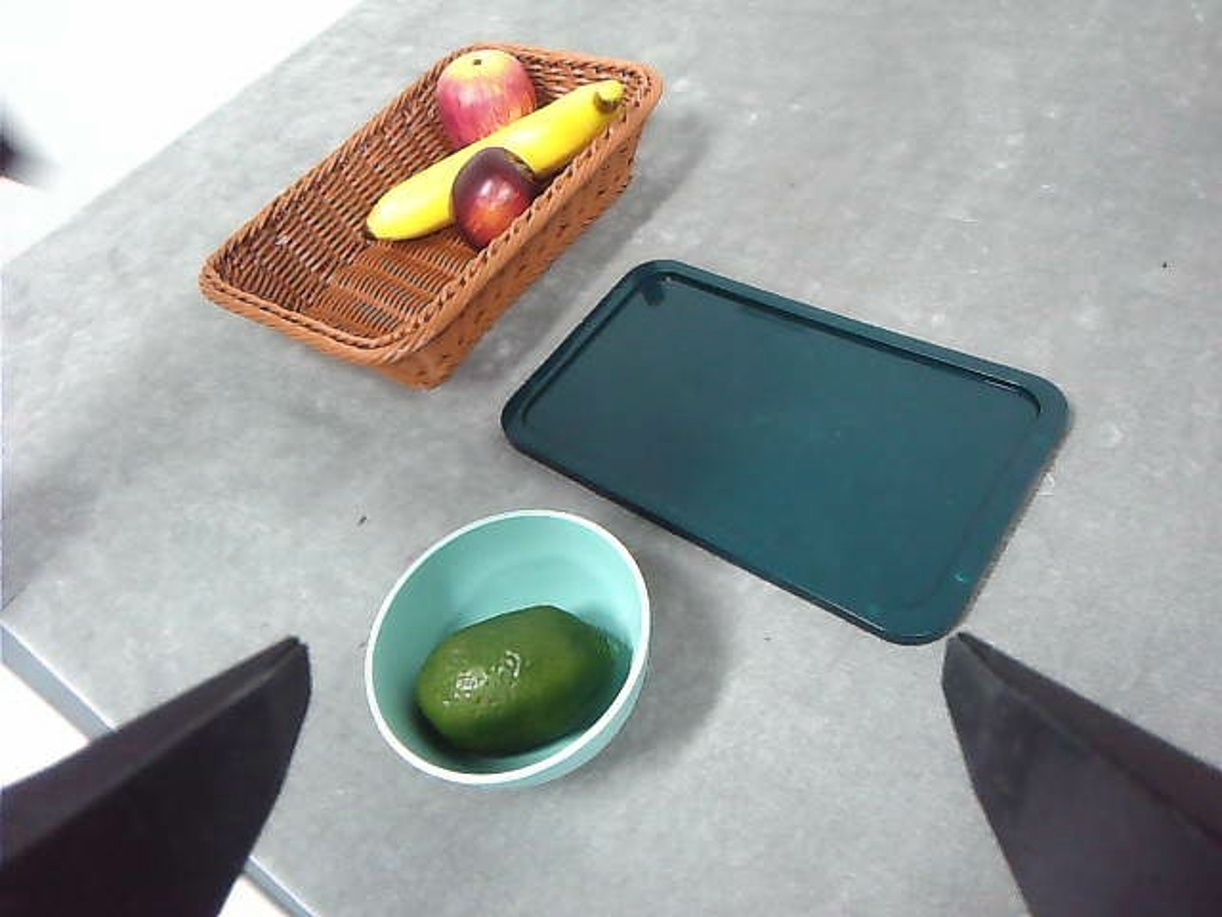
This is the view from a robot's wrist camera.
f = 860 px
So how far away from us is the dark flat tray in this picture?
[A] 86.7 cm
[B] 44.5 cm
Answer:
[B] 44.5 cm
Which lies at a shorter distance from the camera: the bowl or the wicker basket?
[A] the bowl
[B] the wicker basket
Answer:
[A] the bowl
gripper aperture needed for the red apple?
[A] 12.3 cm
[B] 6.7 cm
[C] 41.5 cm
[D] 22.6 cm
Answer:
[B] 6.7 cm
